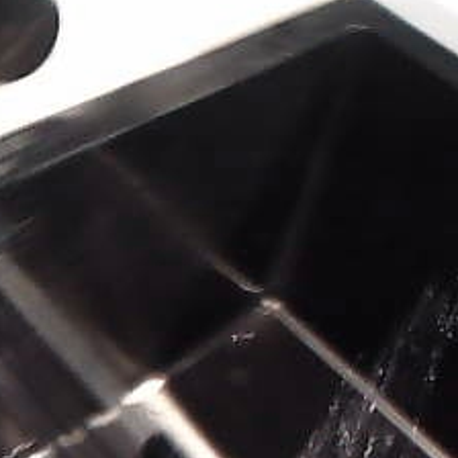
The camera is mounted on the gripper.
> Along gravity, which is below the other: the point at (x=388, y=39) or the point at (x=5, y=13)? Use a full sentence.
Of the point at (x=388, y=39) and the point at (x=5, y=13), the point at (x=388, y=39) is lower.
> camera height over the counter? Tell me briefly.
The lens's height over the counter is 25.1 centimetres.
